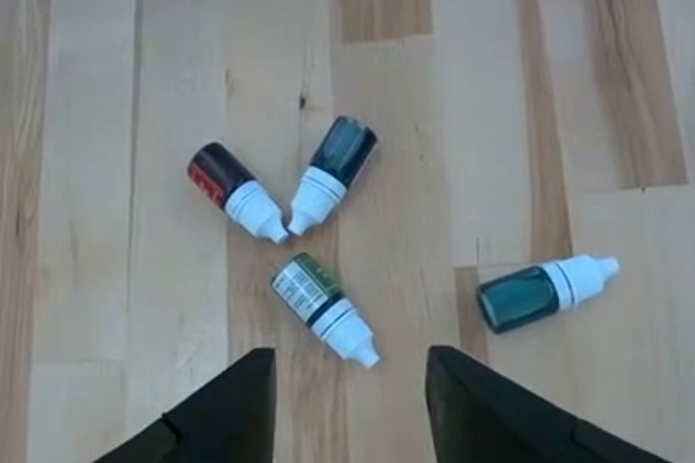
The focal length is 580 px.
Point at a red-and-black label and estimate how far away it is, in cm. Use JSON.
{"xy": [218, 174], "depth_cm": 22.4}
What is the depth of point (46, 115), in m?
0.263
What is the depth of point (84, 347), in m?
0.240
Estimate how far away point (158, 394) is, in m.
0.231
